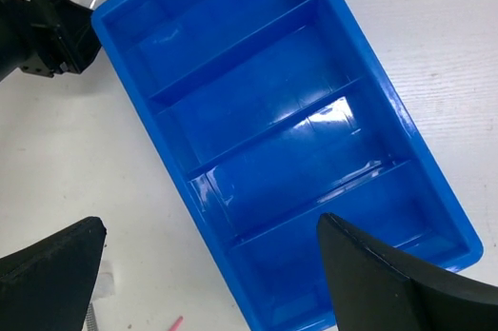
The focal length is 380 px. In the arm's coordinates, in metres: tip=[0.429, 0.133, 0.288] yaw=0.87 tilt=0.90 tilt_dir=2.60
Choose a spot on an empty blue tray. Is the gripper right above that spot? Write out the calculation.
Empty blue tray: pixel (410, 127)
Where the gripper would land: (268, 194)
Gap right in the picture ≈ 0.119 m
Gap up in the picture ≈ 0.054 m
Picture right, in the arm's axes = (cos(yaw), sin(yaw)) = (cos(0.87), sin(0.87)) = (0.645, 0.764)
Picture up, in the arm's axes = (-sin(yaw), cos(yaw)) = (-0.764, 0.645)
Move = gap right · picture right + gap up · picture up = 0.119 · (0.645, 0.764) + 0.054 · (-0.764, 0.645) = (0.035, 0.126) m
Target = tip + move = (0.429, 0.133) + (0.035, 0.126) = (0.464, 0.259) m
Distance to move = √(0.035² + 0.126²) = 0.131 m
Lined up (within 0.02 m)? 0.131 ≥ 0.02, so no
